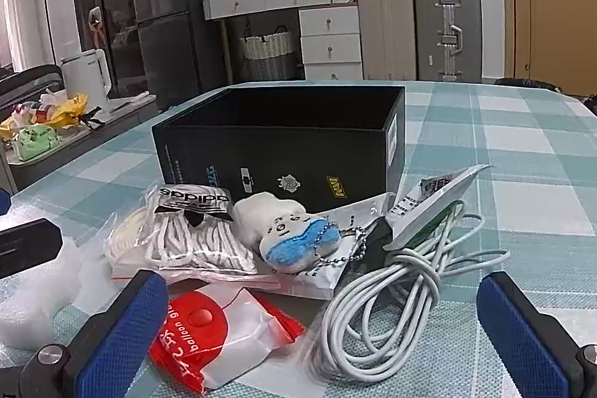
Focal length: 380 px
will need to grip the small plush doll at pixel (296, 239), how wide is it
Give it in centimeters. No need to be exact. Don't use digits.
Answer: four centimetres
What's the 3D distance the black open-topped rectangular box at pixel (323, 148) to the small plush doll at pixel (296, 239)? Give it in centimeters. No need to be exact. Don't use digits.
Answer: seven centimetres
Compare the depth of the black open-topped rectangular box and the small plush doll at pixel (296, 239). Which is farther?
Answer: the black open-topped rectangular box
